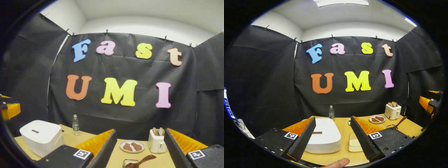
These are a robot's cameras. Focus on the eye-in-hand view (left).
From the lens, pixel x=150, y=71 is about 99.0 centimetres away.
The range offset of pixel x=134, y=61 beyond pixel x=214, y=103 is 58.8 centimetres.
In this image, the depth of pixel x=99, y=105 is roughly 97.8 centimetres.
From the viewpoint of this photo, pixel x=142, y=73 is 101.0 centimetres away.
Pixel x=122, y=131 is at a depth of 86.4 centimetres.
